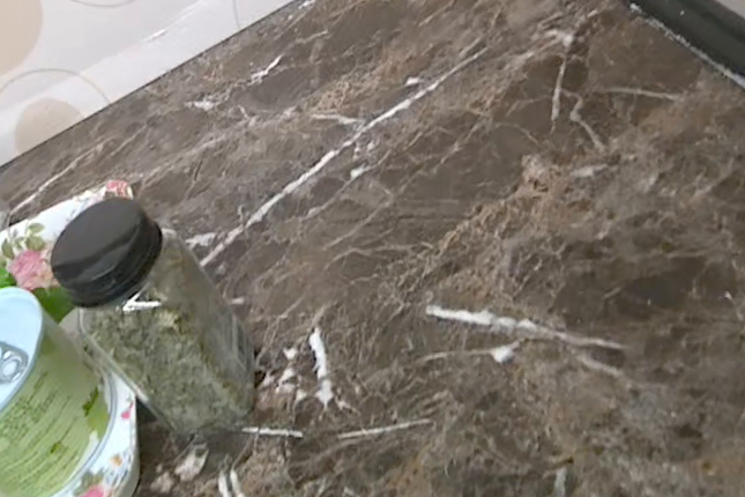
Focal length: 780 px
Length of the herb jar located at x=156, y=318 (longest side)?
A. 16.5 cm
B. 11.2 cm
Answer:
B. 11.2 cm
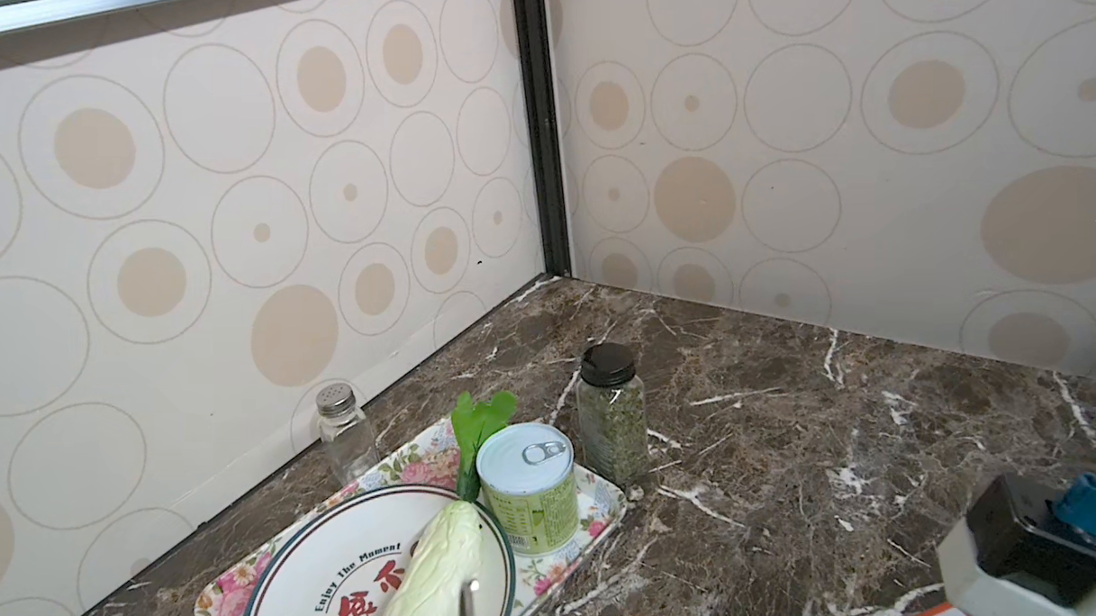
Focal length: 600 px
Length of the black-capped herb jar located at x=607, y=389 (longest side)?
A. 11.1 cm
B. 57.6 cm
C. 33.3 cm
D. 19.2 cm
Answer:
A. 11.1 cm
